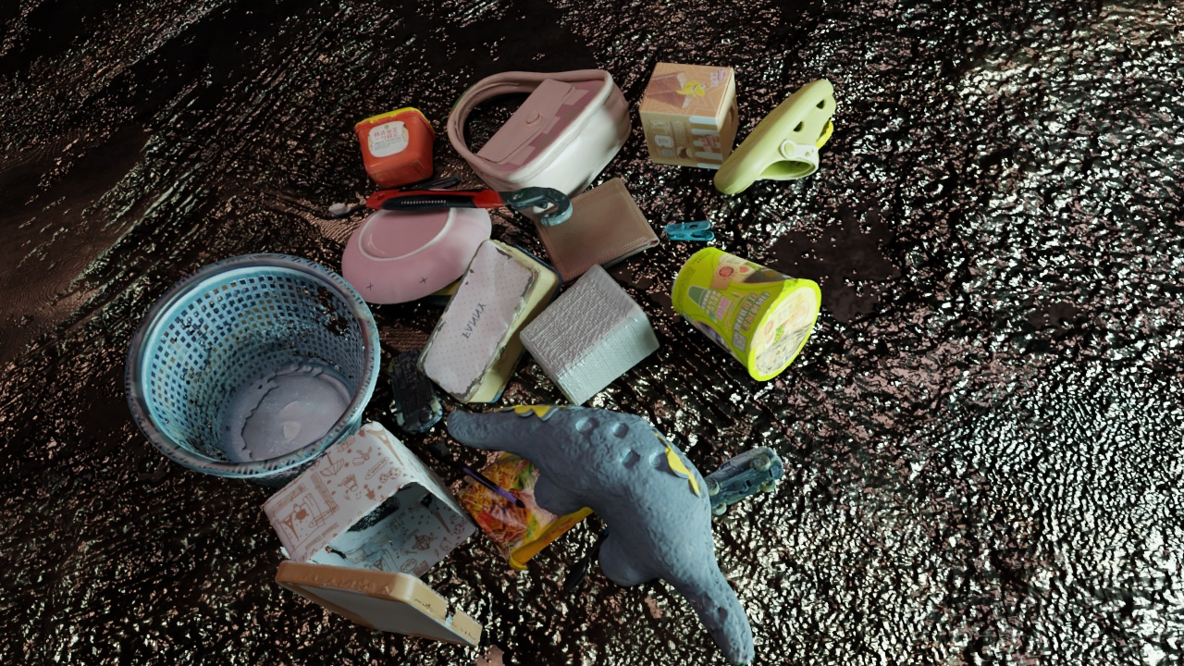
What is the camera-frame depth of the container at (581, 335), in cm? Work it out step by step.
Opposite edges: (546, 375), (633, 299)
Actual span parallel to the image plane ≈ 12.3 cm
Span in pixels = √((633 − 546)² + (375 − 299)²) = 116 px
Focal length ≈ 850 px
Distance from the camera = focal length × actual span ÷ span in pixels = 850 × 12.3 ÷ 116 = 90.1 cm
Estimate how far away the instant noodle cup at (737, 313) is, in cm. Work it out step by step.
Opposite edges: (677, 276), (807, 341)
Actual span parallel to the image plane ≈ 14.9 cm
Span in pixels = √((807 − 677)² + (341 − 276)²) = 145 px
Distance from the camera = focal length × actual span ÷ span in pixels = 850 × 14.9 ÷ 145 = 87.3 cm
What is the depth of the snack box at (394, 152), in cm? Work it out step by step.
Opposite edges: (362, 156), (434, 137)
Actual span parallel to the image plane ≈ 9.7 cm
Span in pixels = √((434 − 362)² + (156 − 137)²) = 74 px
Distance from the camera = focal length × actual span ÷ span in pixels = 850 × 9.7 ÷ 74 = 111.4 cm
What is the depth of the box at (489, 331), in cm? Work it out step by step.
Opposite edges: (526, 252), (449, 394)
Actual span parallel to the image plane ≈ 17.4 cm
Span in pixels = √((526 − 449)² + (394 − 252)²) = 162 px
Distance from the camera = focal length × actual span ÷ span in pixels = 850 × 17.4 ÷ 162 = 91.3 cm
